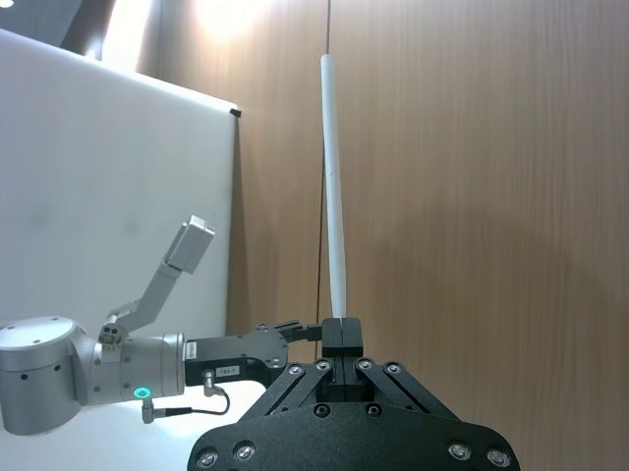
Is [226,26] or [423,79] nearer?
[423,79]

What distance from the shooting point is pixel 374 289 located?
2.225ft

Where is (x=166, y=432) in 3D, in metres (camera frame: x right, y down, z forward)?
(-0.246, 0.324, 0.630)

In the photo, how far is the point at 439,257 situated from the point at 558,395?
229 millimetres

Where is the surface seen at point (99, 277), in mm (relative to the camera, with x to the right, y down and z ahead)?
(-470, 90, 833)

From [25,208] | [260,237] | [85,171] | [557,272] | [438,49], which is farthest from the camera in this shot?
[260,237]

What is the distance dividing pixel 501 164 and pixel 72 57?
850 millimetres

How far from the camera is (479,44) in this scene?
0.55m

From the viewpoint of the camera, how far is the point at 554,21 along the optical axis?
0.48 meters

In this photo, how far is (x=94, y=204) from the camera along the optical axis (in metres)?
0.82

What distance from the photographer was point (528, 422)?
19.13 inches

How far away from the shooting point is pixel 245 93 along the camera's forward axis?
3.370 feet

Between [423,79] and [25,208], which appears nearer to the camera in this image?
[423,79]

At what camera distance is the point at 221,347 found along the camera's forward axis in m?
0.37

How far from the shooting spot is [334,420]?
0.360 ft

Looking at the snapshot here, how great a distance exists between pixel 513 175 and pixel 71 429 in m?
0.79

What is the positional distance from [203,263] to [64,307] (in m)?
0.32

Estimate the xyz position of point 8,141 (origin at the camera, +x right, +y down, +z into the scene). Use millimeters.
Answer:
(-581, -178, 721)

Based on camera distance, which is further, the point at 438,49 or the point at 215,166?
the point at 215,166

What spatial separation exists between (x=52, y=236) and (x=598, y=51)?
945mm

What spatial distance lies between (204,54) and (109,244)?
712mm

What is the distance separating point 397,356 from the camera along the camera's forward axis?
63.8 cm

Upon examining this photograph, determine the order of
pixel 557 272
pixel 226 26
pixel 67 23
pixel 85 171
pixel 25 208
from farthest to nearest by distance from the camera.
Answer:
pixel 67 23 > pixel 226 26 > pixel 85 171 > pixel 25 208 > pixel 557 272
